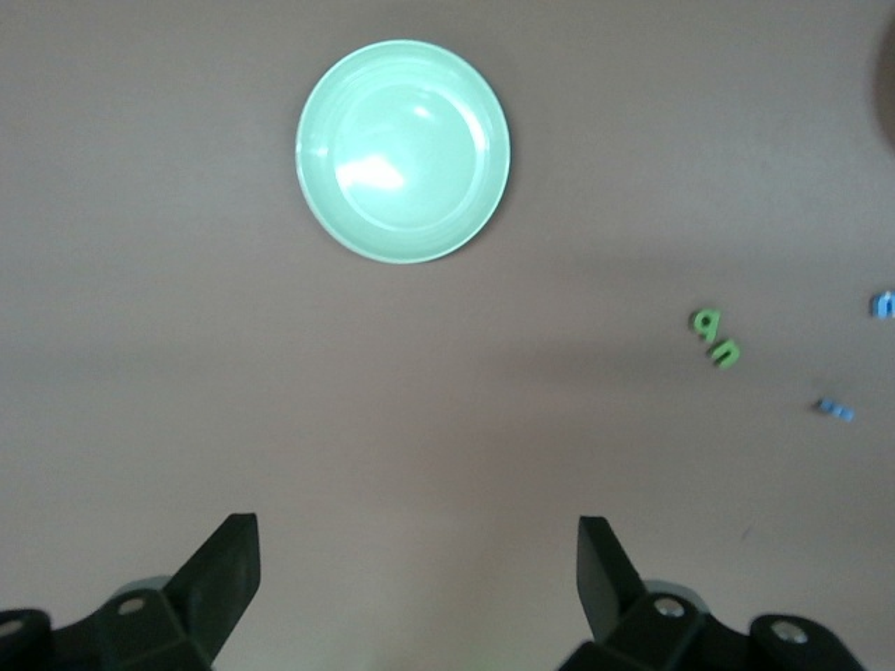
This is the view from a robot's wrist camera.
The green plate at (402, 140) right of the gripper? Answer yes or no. no
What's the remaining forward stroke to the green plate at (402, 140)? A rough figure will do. 38 centimeters
